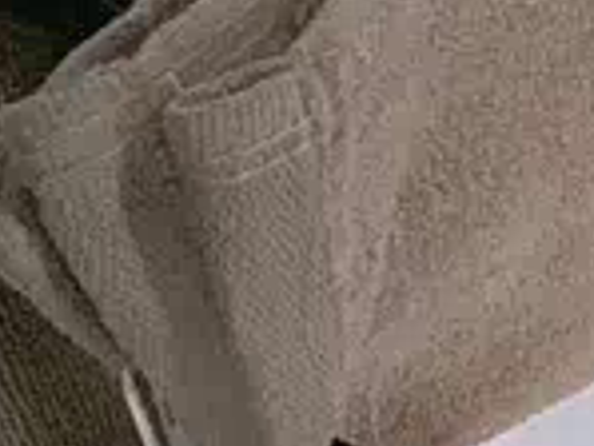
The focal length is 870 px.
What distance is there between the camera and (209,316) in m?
0.146

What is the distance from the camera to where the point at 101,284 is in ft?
0.479

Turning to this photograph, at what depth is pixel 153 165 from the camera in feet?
0.469

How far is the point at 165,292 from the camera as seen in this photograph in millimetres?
146

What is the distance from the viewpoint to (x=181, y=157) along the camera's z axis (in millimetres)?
142

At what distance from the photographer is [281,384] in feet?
0.494

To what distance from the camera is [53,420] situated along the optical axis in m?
0.221

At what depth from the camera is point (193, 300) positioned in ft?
0.479

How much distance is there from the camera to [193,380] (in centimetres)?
15.1
